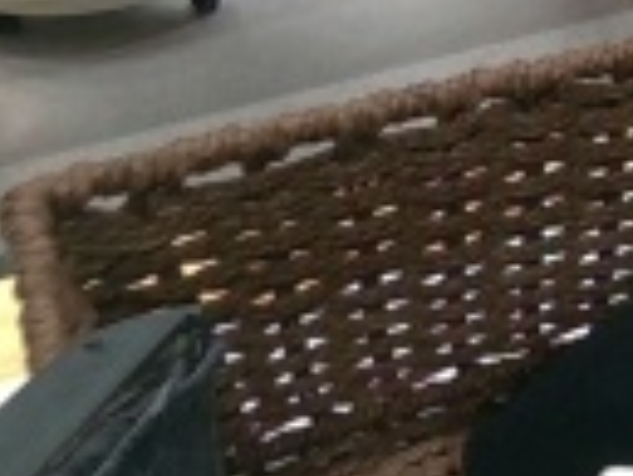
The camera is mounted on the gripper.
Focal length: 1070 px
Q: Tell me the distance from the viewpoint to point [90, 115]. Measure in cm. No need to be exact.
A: Approximately 169cm.
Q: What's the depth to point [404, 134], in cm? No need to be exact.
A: Approximately 28cm.
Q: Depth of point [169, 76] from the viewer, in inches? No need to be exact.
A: Approximately 69in.
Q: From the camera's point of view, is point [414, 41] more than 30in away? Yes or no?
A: Yes.
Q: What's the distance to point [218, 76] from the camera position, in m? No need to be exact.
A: Approximately 1.73m.
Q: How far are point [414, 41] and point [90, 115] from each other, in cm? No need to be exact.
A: Approximately 51cm.
